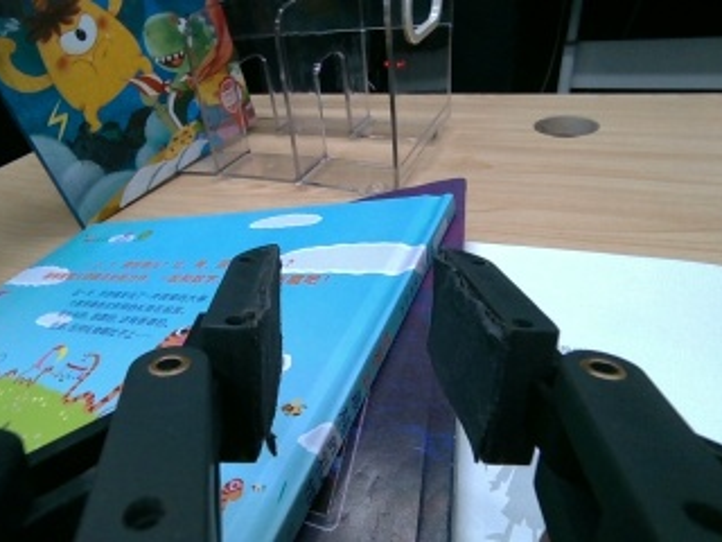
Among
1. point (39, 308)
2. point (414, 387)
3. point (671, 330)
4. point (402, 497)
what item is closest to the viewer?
point (402, 497)

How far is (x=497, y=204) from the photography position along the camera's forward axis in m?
0.33

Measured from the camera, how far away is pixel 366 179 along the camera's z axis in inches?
14.91

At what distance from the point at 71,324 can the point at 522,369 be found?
0.706 feet

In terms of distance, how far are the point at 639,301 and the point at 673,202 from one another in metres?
0.16

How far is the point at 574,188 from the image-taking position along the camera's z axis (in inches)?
13.38

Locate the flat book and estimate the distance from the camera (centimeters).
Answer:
[179, 294], 21.6 centimeters

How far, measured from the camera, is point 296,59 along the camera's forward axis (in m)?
0.36

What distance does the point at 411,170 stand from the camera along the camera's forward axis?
0.37 metres

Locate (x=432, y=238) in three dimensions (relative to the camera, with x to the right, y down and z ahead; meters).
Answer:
(0.028, -0.013, 0.200)

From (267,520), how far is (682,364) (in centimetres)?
13.5

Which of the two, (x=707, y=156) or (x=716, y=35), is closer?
(x=707, y=156)

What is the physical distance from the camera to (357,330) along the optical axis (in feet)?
0.52

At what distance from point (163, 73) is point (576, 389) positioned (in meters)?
0.43

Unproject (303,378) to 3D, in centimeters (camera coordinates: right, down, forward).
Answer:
(-1.7, 3.2, 14.6)

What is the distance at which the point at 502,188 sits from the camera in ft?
1.14

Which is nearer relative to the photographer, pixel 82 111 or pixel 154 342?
pixel 154 342

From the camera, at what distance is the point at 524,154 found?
38.9cm
